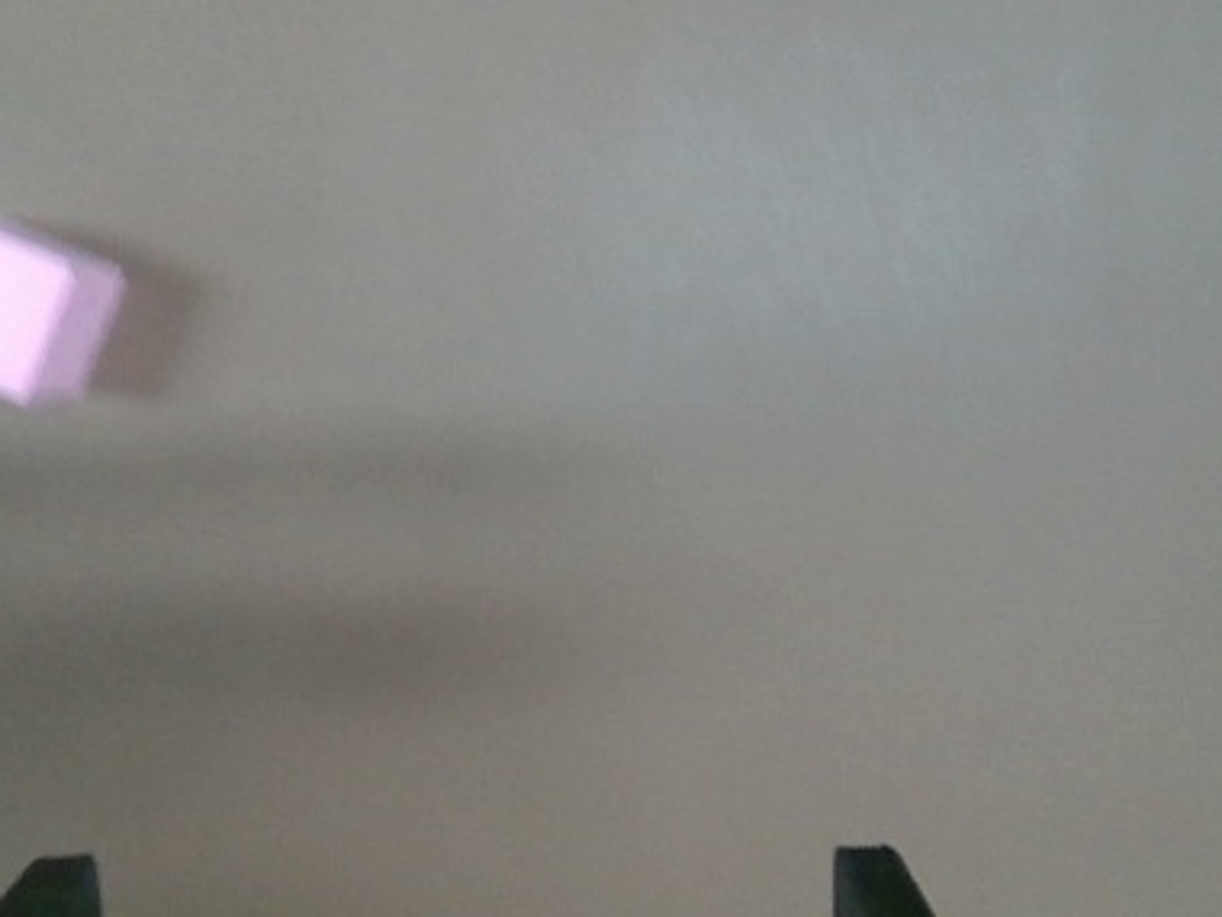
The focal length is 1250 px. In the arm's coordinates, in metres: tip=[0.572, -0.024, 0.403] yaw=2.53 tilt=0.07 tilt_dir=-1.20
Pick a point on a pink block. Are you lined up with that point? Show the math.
Pink block: pixel (8, 310)
Spot straight below the gripper: (573, 474)
Error right in the image: about -0.229 m
Error up in the image: about 0.078 m
Image right, in the arm's axes = (cos(yaw), sin(yaw)) = (cos(2.53), sin(2.53)) = (-0.819, 0.574)
Image up, in the arm's axes = (-sin(yaw), cos(yaw)) = (-0.574, -0.819)
Move = error right * image right + error up * image up = -0.229 * (-0.819, 0.574) + 0.078 * (-0.574, -0.819) = (0.143, -0.195) m
Target = tip + move = (0.572, -0.024) + (0.143, -0.195) = (0.715, -0.219) m
Length of the move = sqrt(0.143^2 + (-0.195)^2) = 0.242 m
Lined up (within 0.02 m)? 0.242 >= 0.02, so no
